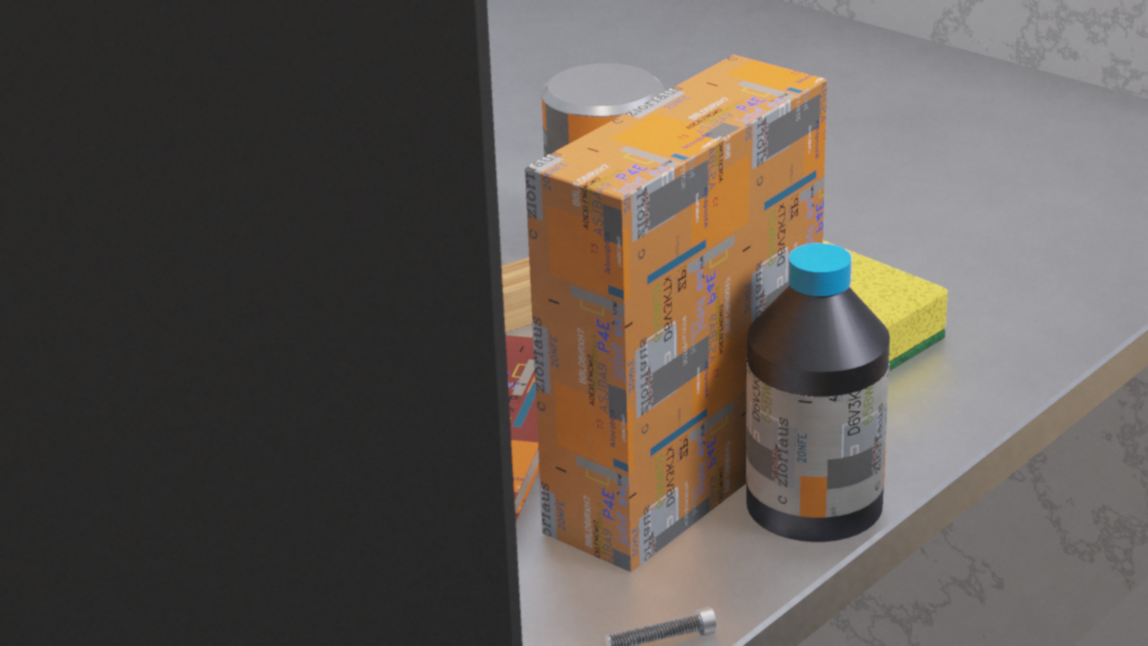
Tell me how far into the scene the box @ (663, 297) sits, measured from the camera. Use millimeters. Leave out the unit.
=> 1033
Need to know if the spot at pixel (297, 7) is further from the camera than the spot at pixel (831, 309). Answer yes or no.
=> no
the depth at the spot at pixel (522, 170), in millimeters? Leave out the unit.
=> 1488
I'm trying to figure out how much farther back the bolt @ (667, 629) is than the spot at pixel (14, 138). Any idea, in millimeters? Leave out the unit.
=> 331
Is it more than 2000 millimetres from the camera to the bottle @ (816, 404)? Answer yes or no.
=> no
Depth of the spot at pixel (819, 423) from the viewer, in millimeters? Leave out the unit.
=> 1066
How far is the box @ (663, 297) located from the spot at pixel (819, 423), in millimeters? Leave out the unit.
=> 103
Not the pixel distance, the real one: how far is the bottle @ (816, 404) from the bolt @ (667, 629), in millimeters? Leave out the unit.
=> 130
